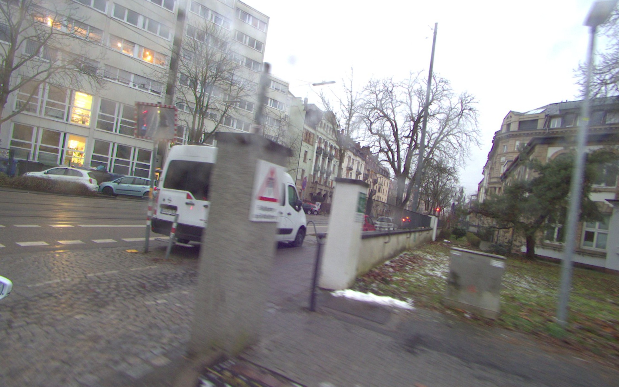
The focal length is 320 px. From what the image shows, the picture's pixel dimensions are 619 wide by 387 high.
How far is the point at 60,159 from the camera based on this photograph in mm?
27892

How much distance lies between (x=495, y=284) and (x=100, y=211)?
45.3ft

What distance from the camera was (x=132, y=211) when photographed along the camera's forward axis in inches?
561

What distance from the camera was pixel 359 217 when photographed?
18.4ft

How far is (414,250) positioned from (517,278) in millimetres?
3536

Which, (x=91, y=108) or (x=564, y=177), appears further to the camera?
(x=91, y=108)

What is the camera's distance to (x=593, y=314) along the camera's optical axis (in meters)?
5.99

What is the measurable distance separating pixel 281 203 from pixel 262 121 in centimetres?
77

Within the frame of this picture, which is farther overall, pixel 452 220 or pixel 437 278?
pixel 452 220

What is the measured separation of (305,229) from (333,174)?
62880 millimetres

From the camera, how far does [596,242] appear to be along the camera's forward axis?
18984 millimetres

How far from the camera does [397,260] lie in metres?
9.37

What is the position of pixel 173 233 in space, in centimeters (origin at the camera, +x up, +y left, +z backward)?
(-60, 280, -648)

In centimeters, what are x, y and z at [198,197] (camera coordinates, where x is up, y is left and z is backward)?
(9, 250, -710)

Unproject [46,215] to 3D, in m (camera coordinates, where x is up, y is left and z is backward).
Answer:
(-0.40, 8.06, -9.72)

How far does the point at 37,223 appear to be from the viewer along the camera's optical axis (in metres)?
8.19

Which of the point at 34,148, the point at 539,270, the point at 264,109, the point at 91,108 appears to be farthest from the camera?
the point at 91,108

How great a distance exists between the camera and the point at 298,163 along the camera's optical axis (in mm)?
58162

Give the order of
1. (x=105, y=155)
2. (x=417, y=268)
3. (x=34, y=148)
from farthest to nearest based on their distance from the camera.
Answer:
1. (x=105, y=155)
2. (x=34, y=148)
3. (x=417, y=268)

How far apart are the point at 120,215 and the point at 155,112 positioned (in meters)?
23.3

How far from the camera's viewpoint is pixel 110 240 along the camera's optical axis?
7.92 metres

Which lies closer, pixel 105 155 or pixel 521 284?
pixel 521 284

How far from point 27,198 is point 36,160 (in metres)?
17.1
